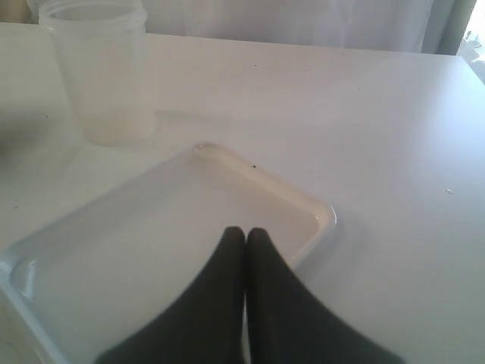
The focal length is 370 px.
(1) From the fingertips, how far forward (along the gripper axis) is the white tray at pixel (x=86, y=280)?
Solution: about 14 cm
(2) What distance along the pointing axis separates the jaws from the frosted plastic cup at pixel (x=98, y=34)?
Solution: about 26 cm
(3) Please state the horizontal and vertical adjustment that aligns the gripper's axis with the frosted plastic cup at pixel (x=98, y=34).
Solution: left 13 cm; up 7 cm
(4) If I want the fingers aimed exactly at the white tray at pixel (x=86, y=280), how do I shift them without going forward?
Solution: left 12 cm; down 11 cm
